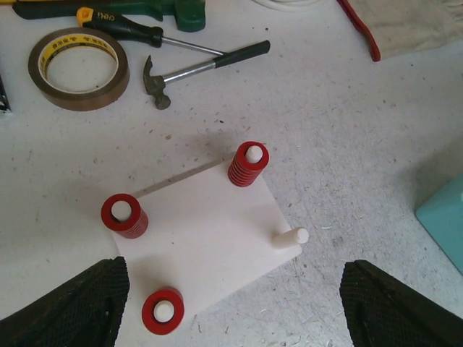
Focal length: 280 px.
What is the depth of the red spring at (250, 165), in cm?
25.2
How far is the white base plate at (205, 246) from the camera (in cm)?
26.6
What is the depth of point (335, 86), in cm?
38.6
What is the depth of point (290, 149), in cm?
33.8
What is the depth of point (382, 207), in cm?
33.5
